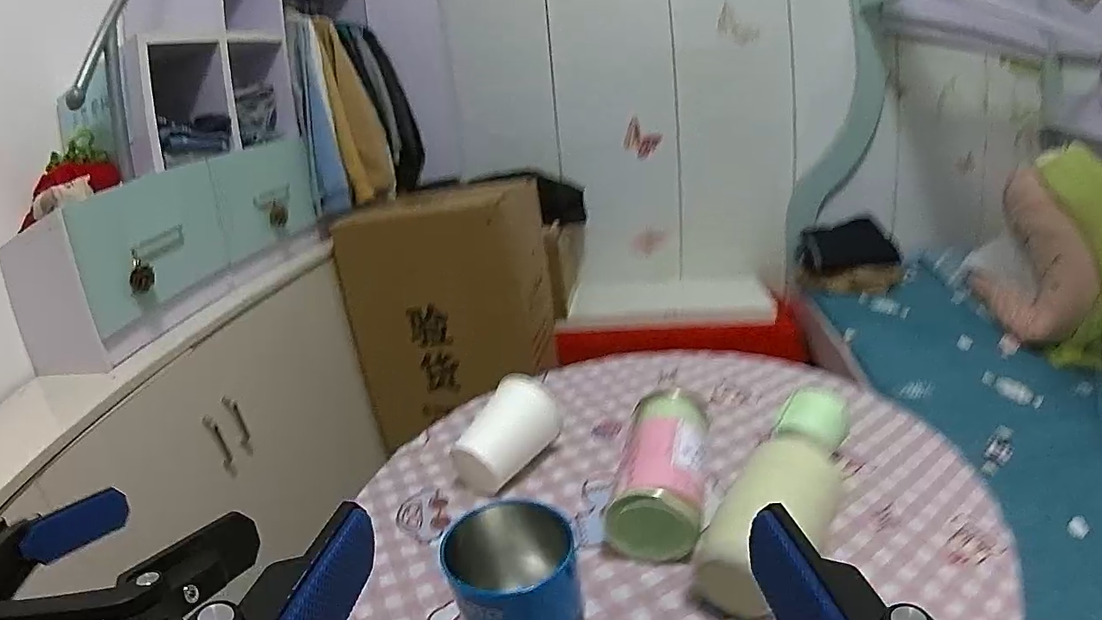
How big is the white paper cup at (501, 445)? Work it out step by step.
Physical size ≈ 10.9 cm
Endpoints: (471, 488), (544, 387)
Size in pixels = √((544 - 471)² + (488 - 387)²) = 125 px
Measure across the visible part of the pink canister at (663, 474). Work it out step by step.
Physical size ≈ 6.2 cm
Endpoints: (620, 462), (705, 487)
Size in pixels = √((705 - 620)² + (487 - 462)²) = 89 px
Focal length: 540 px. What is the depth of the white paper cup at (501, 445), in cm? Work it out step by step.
Depth = focal length × physical size / size in pixels = 540 × 10.9 / 125 = 47.1 cm
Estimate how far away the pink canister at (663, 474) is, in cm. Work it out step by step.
Depth = focal length × physical size / size in pixels = 540 × 6.2 / 89 = 37.6 cm
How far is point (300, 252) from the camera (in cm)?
120.2
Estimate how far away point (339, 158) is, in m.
1.20
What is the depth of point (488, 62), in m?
1.55
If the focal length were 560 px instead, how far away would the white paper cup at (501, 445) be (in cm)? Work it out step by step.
Depth = focal length × physical size / size in pixels = 560 × 10.9 / 125 = 48.8 cm
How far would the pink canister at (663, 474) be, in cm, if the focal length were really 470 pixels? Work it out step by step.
Depth = focal length × physical size / size in pixels = 470 × 6.2 / 89 = 32.7 cm
